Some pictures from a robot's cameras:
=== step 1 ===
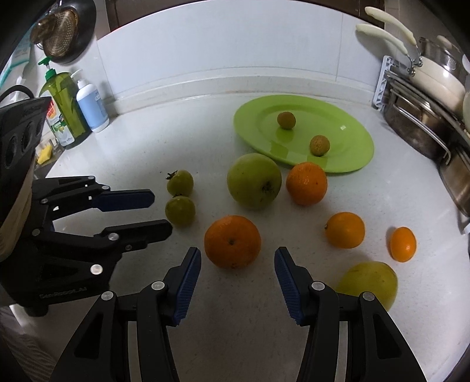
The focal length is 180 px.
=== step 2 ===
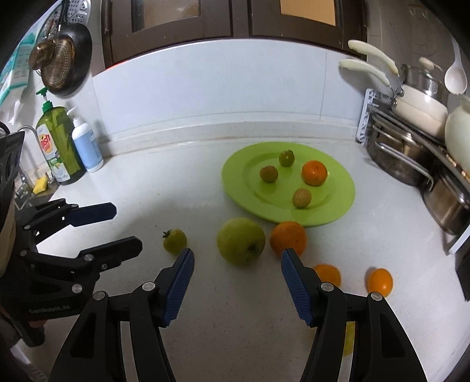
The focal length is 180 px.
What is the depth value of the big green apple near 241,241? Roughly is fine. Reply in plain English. I'd say 166 mm.
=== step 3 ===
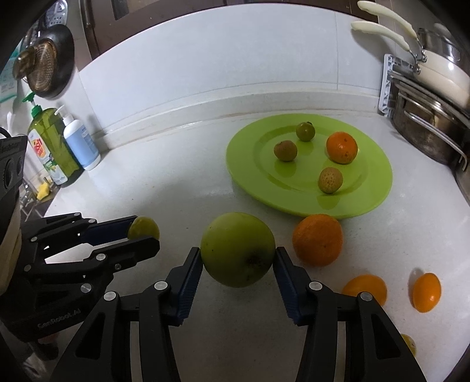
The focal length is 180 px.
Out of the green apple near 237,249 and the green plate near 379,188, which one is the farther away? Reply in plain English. The green plate is deeper.
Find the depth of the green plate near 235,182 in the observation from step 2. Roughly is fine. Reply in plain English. Its depth is about 272 mm.
